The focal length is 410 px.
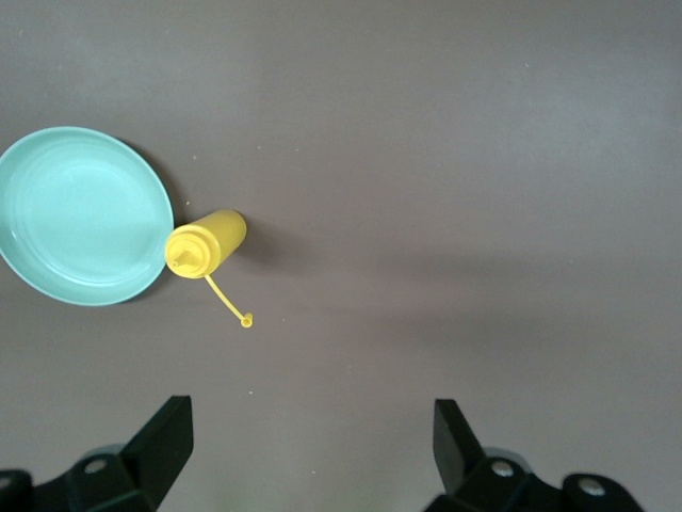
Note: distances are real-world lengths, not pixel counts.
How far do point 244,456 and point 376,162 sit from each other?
429 mm

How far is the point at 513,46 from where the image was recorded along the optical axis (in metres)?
0.453

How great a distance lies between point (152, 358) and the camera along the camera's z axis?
0.522 meters

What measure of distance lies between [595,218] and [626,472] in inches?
15.34

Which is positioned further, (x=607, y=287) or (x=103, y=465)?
(x=607, y=287)

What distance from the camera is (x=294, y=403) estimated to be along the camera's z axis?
54.7 cm

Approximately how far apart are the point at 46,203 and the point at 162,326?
0.628 ft

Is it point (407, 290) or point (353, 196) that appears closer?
point (353, 196)

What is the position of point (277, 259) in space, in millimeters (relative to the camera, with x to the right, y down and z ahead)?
(-79, 2, 497)

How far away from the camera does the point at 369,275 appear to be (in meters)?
0.507

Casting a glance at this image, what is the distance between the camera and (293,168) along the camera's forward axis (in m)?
0.472

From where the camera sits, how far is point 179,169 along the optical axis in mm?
467

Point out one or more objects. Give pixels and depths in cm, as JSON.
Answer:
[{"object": "mint green plate", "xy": [80, 216], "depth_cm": 46.9}]

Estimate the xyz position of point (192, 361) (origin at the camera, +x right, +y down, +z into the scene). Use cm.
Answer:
(-19.3, 13.2, 52.5)

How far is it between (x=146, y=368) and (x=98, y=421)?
10.5cm

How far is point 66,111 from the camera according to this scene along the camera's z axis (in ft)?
1.468

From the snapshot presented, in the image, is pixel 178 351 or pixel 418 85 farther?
pixel 178 351

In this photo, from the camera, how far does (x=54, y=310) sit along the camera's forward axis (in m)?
0.501
